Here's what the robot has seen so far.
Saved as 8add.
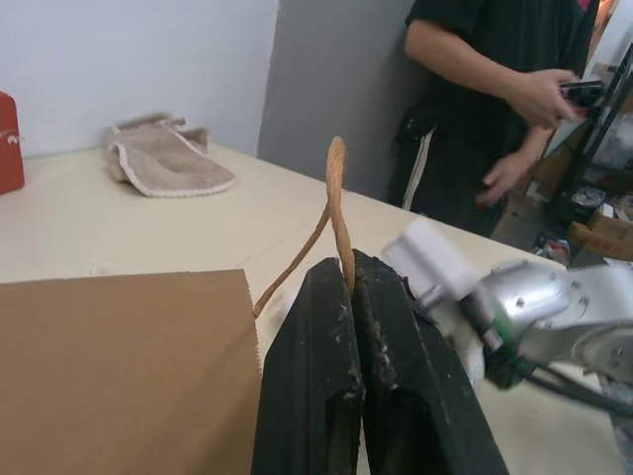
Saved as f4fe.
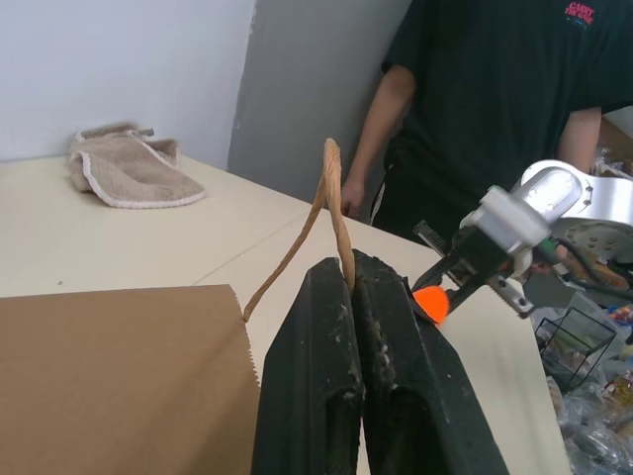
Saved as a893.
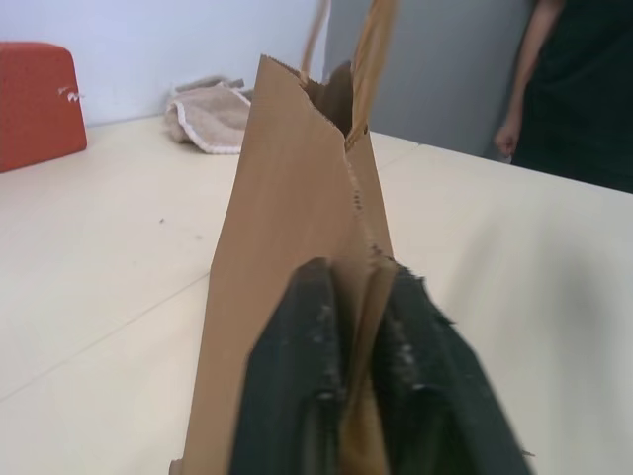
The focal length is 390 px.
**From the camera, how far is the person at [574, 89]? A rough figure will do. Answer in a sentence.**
The range from the camera to the person at [574, 89] is 0.85m.

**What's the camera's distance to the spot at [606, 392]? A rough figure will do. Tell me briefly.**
The camera is separated from the spot at [606, 392] by 0.22m.

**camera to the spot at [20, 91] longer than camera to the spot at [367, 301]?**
Yes

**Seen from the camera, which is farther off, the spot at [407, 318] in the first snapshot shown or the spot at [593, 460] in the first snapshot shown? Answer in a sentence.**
Looking at the spot at [407, 318] in the first snapshot shown and the spot at [593, 460] in the first snapshot shown, the one further back is the spot at [593, 460] in the first snapshot shown.

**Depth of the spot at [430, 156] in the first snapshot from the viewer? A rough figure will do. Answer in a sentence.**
The z-distance from the camera to the spot at [430, 156] in the first snapshot is 0.92m.

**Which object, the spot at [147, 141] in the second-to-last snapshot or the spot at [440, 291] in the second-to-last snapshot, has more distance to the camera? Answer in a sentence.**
Of the spot at [147, 141] in the second-to-last snapshot and the spot at [440, 291] in the second-to-last snapshot, the more remote from the camera is the spot at [147, 141] in the second-to-last snapshot.

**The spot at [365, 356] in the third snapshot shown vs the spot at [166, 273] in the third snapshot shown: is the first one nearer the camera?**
Yes

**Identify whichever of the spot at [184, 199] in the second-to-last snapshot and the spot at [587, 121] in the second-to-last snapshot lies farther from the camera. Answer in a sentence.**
Out of the spot at [184, 199] in the second-to-last snapshot and the spot at [587, 121] in the second-to-last snapshot, the one further from the camera is the spot at [587, 121] in the second-to-last snapshot.

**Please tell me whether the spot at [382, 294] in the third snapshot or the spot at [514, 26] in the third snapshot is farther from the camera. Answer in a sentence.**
Comparing how far the spot at [382, 294] in the third snapshot and the spot at [514, 26] in the third snapshot are from the camera, the farther is the spot at [514, 26] in the third snapshot.

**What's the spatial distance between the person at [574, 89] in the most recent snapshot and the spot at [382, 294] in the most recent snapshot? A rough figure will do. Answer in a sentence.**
The estimated distance from the spot at [382, 294] in the most recent snapshot to the person at [574, 89] in the most recent snapshot is 1.02m.

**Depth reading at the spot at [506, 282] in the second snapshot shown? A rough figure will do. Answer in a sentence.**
The distance from the camera to the spot at [506, 282] in the second snapshot shown is 0.30m.

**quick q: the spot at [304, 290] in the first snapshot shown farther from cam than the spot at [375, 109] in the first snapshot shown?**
No

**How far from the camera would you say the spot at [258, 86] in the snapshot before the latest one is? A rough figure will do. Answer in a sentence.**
The image puts the spot at [258, 86] in the snapshot before the latest one at a depth of 0.96m.

